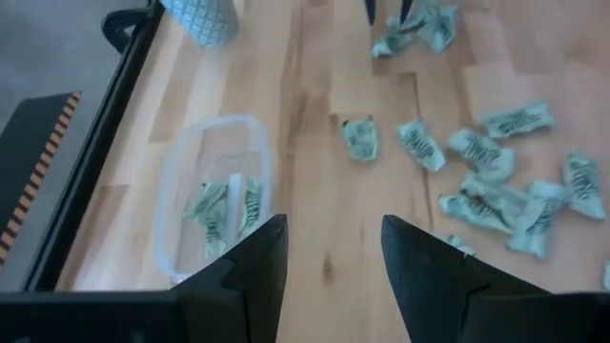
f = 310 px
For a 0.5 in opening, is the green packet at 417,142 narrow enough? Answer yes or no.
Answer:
No
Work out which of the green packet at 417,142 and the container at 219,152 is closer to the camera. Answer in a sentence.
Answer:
In this photo, of the green packet at 417,142 and the container at 219,152, the one closer to the camera is the green packet.
